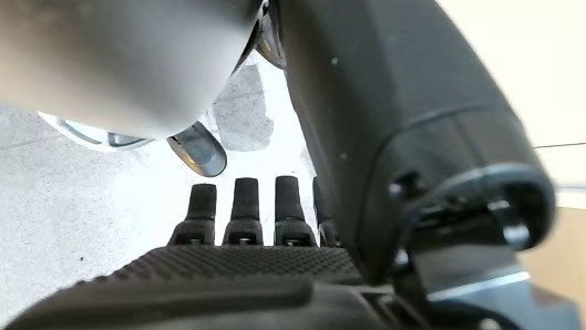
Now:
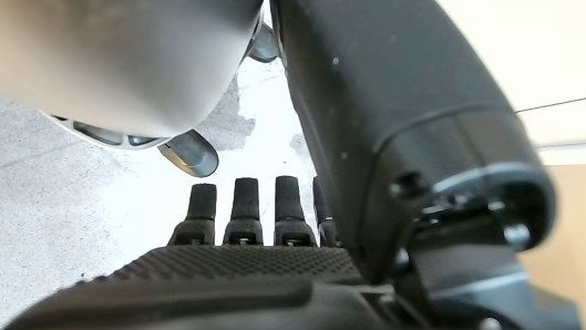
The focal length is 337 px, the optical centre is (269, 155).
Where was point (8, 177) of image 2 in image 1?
[23, 155]
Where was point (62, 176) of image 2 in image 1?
[74, 160]
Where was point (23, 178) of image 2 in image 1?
[38, 158]
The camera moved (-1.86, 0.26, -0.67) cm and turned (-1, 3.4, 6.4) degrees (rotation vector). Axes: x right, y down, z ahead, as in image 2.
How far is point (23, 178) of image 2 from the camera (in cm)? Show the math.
Same point in image 1: (38, 158)
Lens distortion: small
Corrected for the turn = (38, 158) rotated by (1, -3.4, -6.4) degrees = (9, 180)
Shift in x = 9 - 23 = -14 px
Pixels from centre = 9 - 269 = -260 px
Depth = (focal length * move right - pixels from centre * move ahead) / shift = (337 * (-1.86) - (-260) * (-0.67)) / (-14) = (-626.82 - 174.2) / (-14) = -801.02 / (-14) = 57.2 cm
